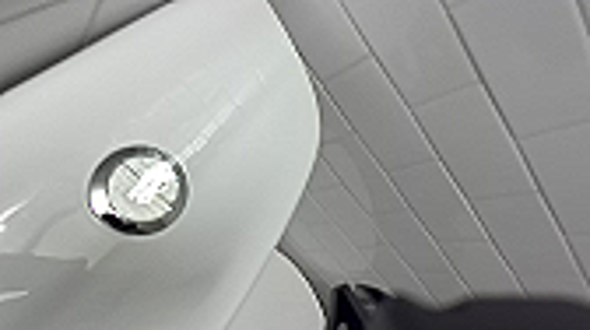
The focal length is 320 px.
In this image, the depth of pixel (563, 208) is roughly 0.347 metres.
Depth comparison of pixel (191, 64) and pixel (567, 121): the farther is pixel (567, 121).
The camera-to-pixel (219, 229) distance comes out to 0.228 metres.
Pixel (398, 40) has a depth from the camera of 0.309 metres.
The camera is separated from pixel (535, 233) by 0.385 metres.
